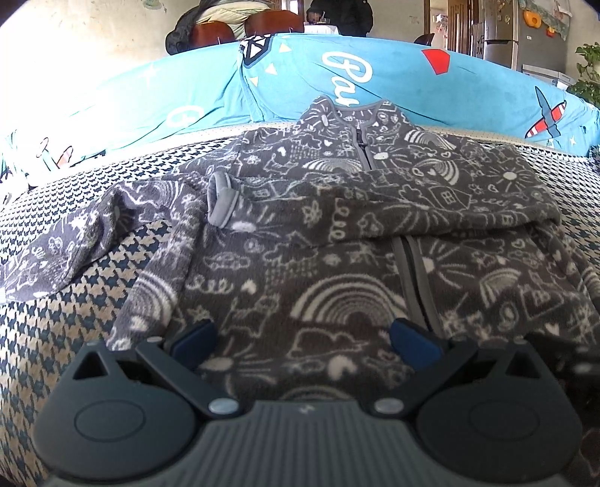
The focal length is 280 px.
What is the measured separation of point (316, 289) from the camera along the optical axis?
0.162 meters

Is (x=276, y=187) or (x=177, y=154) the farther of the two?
(x=177, y=154)

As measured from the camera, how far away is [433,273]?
15.9cm

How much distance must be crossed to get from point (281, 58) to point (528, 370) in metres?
0.490

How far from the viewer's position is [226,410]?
58 millimetres

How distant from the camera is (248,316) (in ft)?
0.500

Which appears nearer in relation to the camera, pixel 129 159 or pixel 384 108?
pixel 384 108

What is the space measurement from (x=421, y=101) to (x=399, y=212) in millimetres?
350

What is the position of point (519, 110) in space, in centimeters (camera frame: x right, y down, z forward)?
(43.9, -30.4, 38.5)

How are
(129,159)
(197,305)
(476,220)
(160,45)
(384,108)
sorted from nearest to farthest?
1. (197,305)
2. (476,220)
3. (384,108)
4. (129,159)
5. (160,45)

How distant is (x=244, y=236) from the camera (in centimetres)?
20.1

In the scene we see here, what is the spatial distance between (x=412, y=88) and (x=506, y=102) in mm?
218

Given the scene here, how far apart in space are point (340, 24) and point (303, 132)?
83.33 inches

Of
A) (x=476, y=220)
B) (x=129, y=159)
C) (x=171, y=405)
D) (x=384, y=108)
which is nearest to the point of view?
(x=171, y=405)

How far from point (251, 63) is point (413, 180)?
334mm

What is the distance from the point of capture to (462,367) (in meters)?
0.071

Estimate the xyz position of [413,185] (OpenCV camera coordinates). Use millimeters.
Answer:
(103, -70, 250)

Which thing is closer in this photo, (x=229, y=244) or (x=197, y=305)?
(x=197, y=305)

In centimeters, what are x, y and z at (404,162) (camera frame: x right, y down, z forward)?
(11.2, -10.9, 29.2)

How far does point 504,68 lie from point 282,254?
59.9cm

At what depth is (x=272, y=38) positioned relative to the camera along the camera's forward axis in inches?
14.42

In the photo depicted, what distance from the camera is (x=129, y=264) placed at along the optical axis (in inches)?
8.08

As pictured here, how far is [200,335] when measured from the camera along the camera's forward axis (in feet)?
0.376
